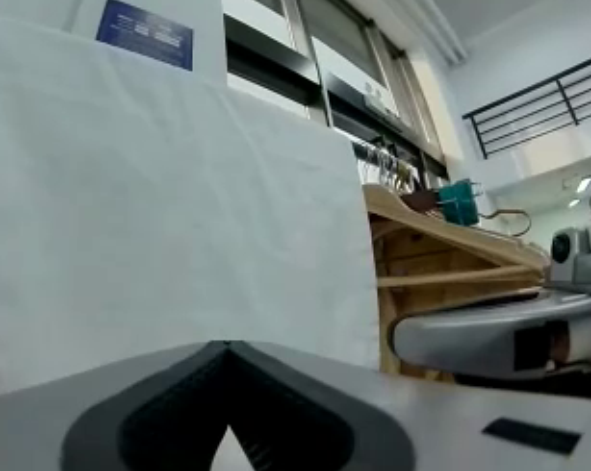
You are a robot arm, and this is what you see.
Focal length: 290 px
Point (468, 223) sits 16.2 inches from the camera.
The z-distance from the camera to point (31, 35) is 5.2 inches.
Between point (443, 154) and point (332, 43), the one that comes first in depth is point (332, 43).
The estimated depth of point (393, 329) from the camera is 6.0 inches.
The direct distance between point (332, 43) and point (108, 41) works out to 101.2 inches.
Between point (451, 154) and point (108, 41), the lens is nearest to point (108, 41).
